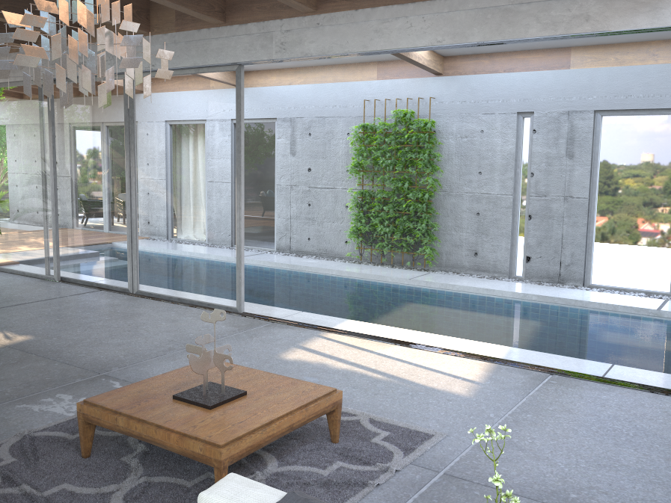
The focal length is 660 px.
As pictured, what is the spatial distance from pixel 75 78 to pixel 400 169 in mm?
8097

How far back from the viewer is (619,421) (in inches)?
176

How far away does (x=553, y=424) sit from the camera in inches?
174

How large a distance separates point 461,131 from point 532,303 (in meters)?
3.03

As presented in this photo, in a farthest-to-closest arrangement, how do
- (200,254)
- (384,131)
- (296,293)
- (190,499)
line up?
(384,131) > (296,293) > (200,254) > (190,499)

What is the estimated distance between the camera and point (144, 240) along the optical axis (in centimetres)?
829

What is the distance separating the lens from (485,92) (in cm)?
989

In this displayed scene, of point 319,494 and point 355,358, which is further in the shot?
point 355,358

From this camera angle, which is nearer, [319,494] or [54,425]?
[319,494]

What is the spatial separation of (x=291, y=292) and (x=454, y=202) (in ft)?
10.1

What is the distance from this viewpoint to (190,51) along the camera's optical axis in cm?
735

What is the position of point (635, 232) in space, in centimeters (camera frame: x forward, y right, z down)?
(897, 411, -27)

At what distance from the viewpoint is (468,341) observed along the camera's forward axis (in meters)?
6.44

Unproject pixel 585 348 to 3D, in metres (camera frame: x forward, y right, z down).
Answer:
(6.47, 2.46, 0.96)

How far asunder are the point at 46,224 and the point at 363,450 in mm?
6932

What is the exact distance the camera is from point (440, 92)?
33.8ft

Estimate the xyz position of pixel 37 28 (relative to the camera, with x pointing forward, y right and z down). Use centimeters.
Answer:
(776, -345, -259)

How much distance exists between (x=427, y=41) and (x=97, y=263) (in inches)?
213

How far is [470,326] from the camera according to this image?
7282 mm

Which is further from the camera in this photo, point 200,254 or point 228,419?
point 200,254

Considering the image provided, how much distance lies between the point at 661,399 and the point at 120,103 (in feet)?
22.3

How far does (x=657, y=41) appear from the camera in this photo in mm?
8602

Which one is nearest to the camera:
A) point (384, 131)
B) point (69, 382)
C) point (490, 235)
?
point (69, 382)
